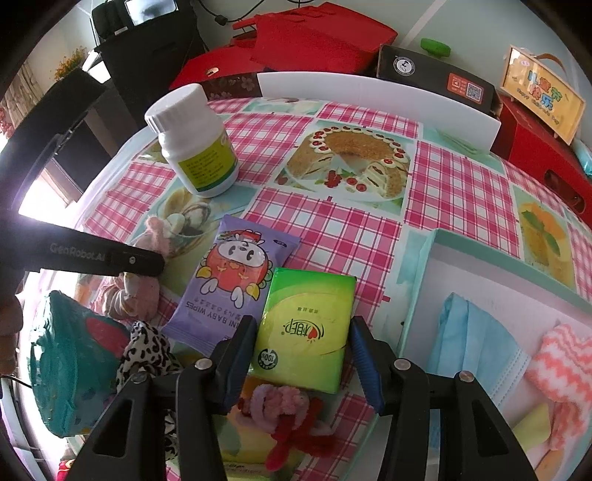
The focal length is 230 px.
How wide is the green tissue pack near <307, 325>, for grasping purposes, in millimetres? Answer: 45
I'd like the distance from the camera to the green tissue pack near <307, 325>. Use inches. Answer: 4.3
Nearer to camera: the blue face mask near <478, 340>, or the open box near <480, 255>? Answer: blue face mask
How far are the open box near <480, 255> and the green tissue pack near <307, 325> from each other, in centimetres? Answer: 12.2
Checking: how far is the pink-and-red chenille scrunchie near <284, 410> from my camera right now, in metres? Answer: 0.092
